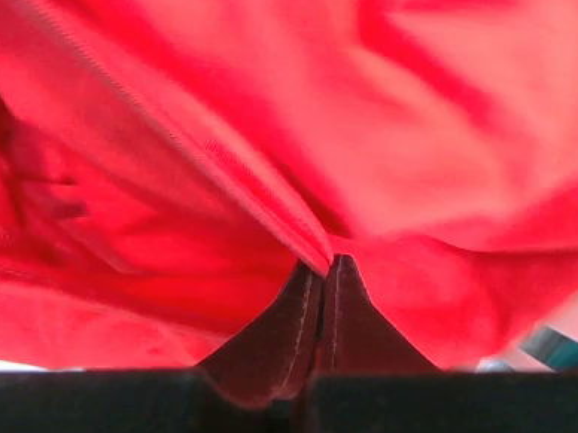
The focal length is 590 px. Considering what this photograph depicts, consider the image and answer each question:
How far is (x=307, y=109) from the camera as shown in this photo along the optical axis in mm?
138

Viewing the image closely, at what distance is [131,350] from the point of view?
0.715 ft

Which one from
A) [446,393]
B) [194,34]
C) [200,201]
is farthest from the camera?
[200,201]

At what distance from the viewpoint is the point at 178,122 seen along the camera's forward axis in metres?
0.138

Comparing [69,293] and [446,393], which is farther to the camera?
[69,293]

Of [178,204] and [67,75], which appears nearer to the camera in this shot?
[67,75]

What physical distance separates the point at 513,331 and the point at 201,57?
0.544 ft

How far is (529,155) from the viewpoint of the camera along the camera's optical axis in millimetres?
147

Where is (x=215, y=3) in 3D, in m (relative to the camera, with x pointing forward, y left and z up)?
(0.128, 0.016, 0.047)

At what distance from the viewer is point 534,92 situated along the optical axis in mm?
142

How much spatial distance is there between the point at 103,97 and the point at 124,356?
0.098 metres

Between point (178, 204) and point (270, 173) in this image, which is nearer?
point (270, 173)

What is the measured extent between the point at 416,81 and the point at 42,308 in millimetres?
150

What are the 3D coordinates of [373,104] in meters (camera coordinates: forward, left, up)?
(0.140, -0.021, 0.027)

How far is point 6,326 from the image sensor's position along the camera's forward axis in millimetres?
214

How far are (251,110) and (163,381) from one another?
0.109 metres

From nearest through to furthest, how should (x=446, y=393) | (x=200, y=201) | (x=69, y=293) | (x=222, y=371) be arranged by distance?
(x=446, y=393), (x=222, y=371), (x=200, y=201), (x=69, y=293)

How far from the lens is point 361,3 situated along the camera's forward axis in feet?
0.433

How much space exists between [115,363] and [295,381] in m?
0.163

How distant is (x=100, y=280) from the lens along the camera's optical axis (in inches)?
8.31

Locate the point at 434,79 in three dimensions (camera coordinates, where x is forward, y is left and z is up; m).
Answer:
(0.139, -0.035, 0.033)

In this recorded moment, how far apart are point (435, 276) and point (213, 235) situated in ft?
0.302

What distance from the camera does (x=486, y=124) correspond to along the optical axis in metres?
0.143
